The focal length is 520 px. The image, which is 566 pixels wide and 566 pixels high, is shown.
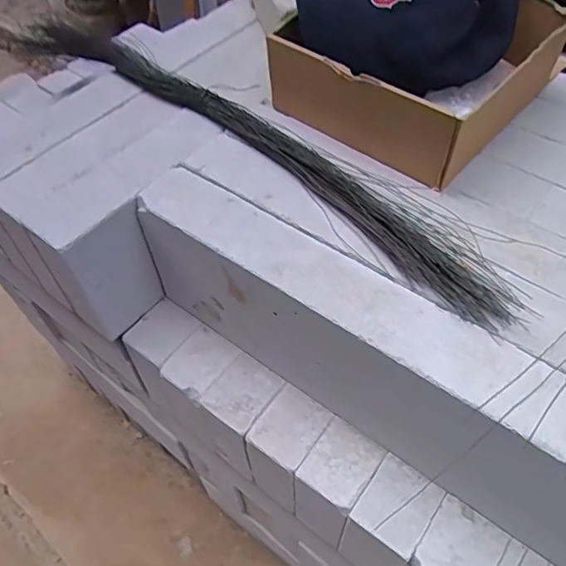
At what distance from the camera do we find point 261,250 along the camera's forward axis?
0.524 metres

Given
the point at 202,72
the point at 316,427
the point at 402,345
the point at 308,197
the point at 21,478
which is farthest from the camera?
the point at 21,478

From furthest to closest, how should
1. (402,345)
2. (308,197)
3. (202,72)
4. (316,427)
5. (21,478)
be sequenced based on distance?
(21,478), (202,72), (316,427), (308,197), (402,345)

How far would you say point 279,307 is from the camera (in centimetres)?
65.6

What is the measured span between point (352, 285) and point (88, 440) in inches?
48.52

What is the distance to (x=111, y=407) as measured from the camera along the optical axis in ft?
4.837

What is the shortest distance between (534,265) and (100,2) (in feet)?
6.366

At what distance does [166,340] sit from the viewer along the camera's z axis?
0.702 meters

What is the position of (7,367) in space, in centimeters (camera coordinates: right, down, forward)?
(-85.7, 26.2, 160.9)

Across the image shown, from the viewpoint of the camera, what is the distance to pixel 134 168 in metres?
0.605

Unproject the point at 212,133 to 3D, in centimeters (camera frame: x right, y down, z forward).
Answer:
(-8.7, -18.5, 63.9)

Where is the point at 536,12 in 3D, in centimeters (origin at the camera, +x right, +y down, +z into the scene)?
(29.6, -31.6, 60.3)

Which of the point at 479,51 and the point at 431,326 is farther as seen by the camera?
the point at 479,51

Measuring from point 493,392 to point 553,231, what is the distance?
0.689 ft

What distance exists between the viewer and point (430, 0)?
0.583m

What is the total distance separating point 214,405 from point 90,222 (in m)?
0.264

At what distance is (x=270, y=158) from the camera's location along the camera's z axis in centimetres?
59.0

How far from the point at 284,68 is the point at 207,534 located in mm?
1125

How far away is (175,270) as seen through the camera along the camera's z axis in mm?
698

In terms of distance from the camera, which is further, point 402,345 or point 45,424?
point 45,424

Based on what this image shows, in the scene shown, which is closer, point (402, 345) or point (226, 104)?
point (402, 345)

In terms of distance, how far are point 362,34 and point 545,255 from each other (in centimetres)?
31.2

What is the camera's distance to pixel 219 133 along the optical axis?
640mm
